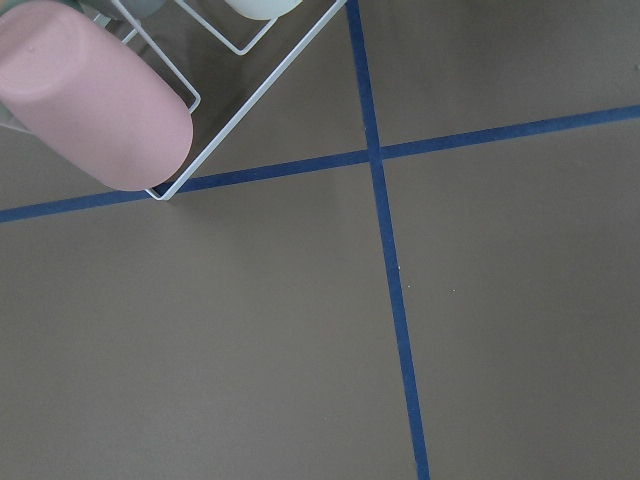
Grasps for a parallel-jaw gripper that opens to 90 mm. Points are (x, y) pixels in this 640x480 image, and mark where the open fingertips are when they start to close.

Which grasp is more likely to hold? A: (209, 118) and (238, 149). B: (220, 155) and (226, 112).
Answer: A

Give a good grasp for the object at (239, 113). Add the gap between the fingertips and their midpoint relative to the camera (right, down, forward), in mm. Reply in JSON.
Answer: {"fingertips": [[210, 124], [232, 149]], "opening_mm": 26, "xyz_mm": [-77, -82, 362]}

